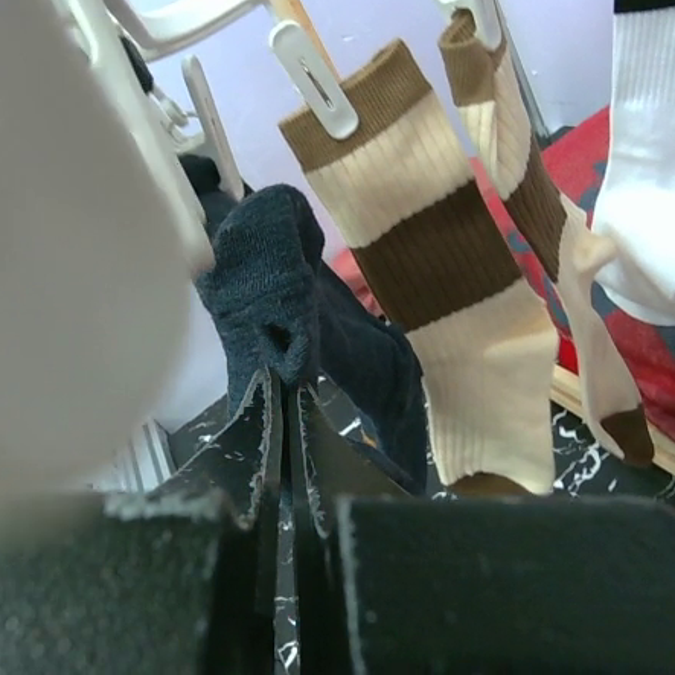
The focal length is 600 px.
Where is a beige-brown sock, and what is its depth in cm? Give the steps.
Pixel: (398, 188)
Opposite edges: (383, 308), (507, 251)
Apparent size = sqrt((507 - 383)^2 + (308 - 251)^2) = 136 px
Real size: about 6.0 cm
Depth = focal length * real size / apparent size = 600 * 6.0 / 136 = 26.5 cm
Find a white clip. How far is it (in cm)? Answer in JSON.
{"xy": [337, 115], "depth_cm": 24.3}
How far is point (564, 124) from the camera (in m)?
0.875
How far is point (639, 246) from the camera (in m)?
0.347
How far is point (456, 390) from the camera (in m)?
0.278
